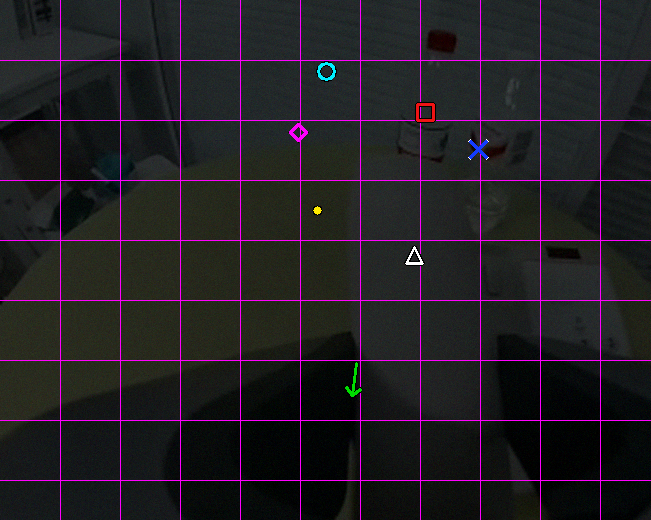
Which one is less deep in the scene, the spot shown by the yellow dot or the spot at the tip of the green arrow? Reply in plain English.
It looks like the spot at the tip of the green arrow is nearer.
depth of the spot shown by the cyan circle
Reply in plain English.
Its depth is about 57.4cm.
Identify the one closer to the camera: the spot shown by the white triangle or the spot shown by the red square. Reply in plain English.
The spot shown by the white triangle is closer.
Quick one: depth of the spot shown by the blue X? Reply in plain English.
Depth: 31.4cm.
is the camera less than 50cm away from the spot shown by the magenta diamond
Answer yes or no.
No.
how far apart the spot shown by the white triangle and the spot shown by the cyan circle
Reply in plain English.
Close to 59.5cm.
